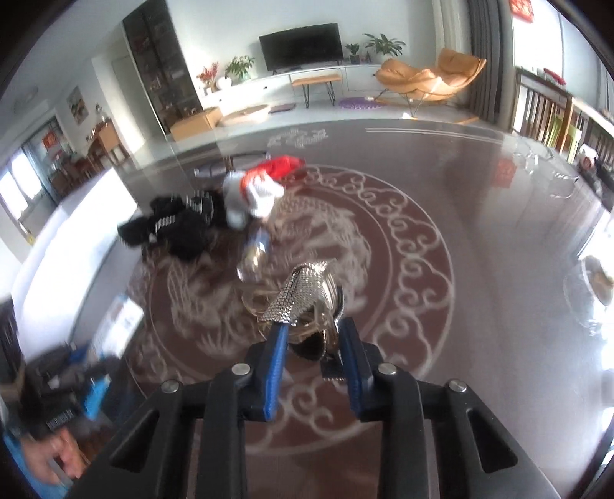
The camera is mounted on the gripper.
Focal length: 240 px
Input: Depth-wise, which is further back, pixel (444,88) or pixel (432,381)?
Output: As for pixel (444,88) and pixel (432,381), the farther away is pixel (444,88).
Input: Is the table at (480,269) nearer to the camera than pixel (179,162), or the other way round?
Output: Out of pixel (179,162) and the table at (480,269), closest to the camera is the table at (480,269).
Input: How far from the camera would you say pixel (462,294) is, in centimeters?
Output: The photo places pixel (462,294) at a depth of 15.9 cm.
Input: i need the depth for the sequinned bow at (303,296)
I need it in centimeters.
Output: Judging by eye, the sequinned bow at (303,296) is 12.6 cm from the camera.
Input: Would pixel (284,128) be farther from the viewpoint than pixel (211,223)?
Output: yep
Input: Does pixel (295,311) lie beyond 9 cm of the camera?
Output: yep
